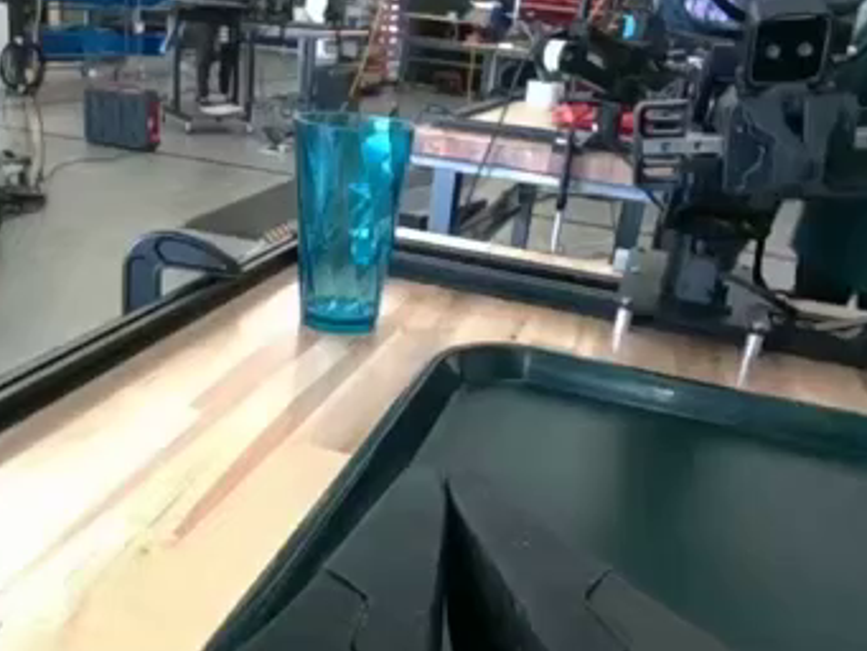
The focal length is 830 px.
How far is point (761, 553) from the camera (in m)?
0.421
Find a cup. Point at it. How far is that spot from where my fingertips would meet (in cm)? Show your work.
Where the fingertips would meet: at (450, 507), depth ≈ 11.0 cm
Cup: at (354, 148), depth ≈ 58.1 cm
Ahead = object depth - fingertip depth = 58.1 - 11.0 = 47.1 cm
Right of the fingertips ≈ -2.4 cm
Down from the fingertips ≈ -17.0 cm
Total distance = sqrt(ahead^2 + right^2 + down^2) = sqrt(47.1^2 + (-2.4)^2 + (-17.0)^2) = 50.1 cm
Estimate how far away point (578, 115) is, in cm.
187.7
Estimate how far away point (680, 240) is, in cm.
70.6
